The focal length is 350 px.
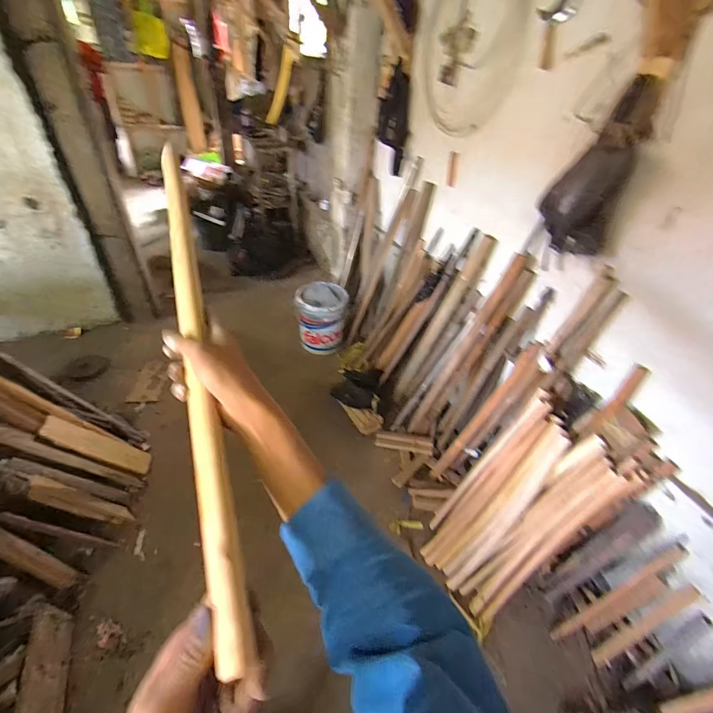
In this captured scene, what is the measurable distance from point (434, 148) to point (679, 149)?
1.009 metres

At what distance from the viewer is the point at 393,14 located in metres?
1.766

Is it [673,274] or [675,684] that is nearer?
[673,274]

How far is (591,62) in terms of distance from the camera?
102.0 centimetres

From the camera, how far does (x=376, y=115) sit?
2058 millimetres

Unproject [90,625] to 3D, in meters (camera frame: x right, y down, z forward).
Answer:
(-0.981, 0.990, 1.299)

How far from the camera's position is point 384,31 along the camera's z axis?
1831 mm

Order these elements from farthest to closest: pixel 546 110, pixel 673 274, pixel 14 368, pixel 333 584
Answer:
pixel 14 368 > pixel 546 110 > pixel 673 274 > pixel 333 584

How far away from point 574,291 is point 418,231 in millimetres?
998

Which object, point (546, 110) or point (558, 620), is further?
point (558, 620)

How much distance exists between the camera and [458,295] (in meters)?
1.720

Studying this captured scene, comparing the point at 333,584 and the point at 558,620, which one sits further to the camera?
the point at 558,620

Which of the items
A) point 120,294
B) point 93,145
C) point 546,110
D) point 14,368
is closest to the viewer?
point 546,110

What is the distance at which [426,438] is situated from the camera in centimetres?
183.3

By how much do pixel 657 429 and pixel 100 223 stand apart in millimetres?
2834

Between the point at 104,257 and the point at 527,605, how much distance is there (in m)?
2.837

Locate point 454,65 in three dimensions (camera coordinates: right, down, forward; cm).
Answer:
(42.8, -126.6, 153.4)

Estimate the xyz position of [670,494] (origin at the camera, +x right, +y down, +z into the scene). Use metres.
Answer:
(1.010, 0.446, 1.137)

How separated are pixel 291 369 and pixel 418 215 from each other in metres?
1.159

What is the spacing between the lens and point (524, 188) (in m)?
1.343

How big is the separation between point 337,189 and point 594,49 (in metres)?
1.712

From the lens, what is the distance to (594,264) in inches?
46.26

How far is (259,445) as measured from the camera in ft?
1.032
